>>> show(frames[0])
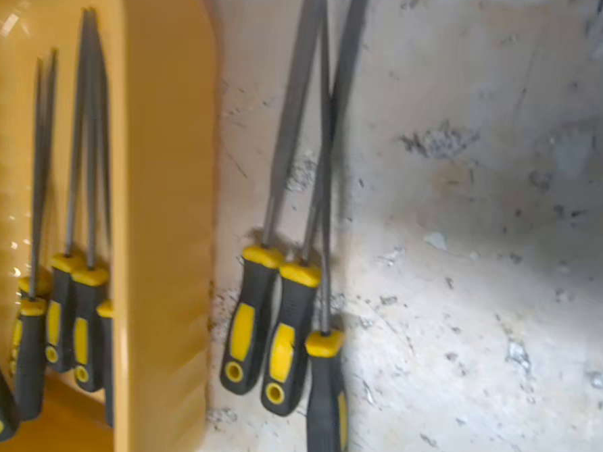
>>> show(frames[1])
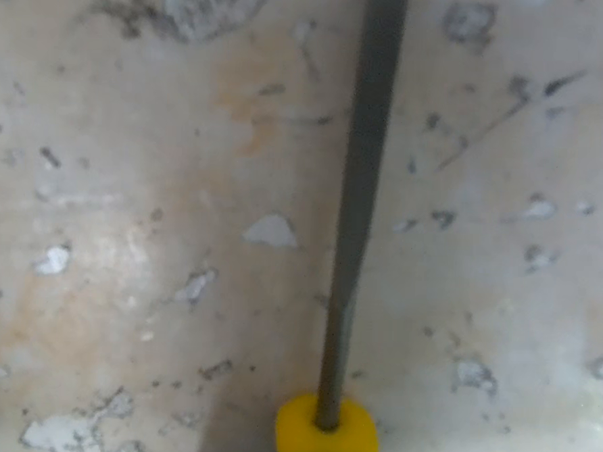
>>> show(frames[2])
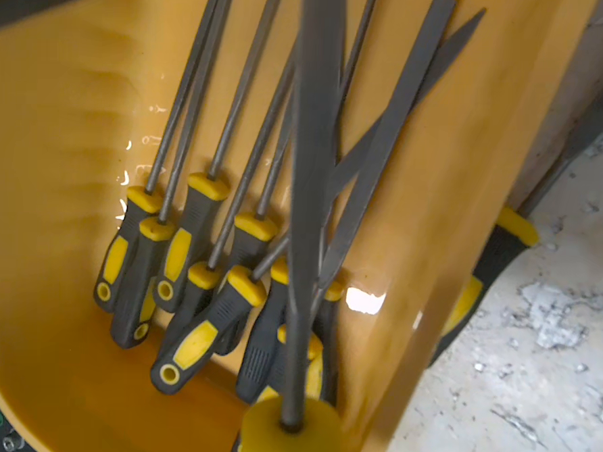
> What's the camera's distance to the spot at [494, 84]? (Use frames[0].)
Estimated at 6.0 in.
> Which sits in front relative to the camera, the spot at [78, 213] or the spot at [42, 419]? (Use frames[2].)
Looks like the spot at [42, 419].
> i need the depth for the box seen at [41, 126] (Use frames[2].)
I'd estimate 6.4 in.
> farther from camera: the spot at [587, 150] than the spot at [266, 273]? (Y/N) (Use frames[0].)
N.
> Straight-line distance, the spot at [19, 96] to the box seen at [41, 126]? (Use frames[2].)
I'd say 0.5 in.
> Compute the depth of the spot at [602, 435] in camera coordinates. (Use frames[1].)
It's roughly 3.5 in from the lens.
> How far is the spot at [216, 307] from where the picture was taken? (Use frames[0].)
About 8.0 in from the camera.
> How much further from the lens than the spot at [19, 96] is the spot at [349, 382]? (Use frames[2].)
The spot at [349, 382] is 1.1 in farther back.
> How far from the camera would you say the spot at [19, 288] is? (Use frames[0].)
Estimated at 9.4 in.
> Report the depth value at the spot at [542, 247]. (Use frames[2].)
It's about 6.1 in away.
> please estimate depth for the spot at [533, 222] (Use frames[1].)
Depth: 2.7 in.
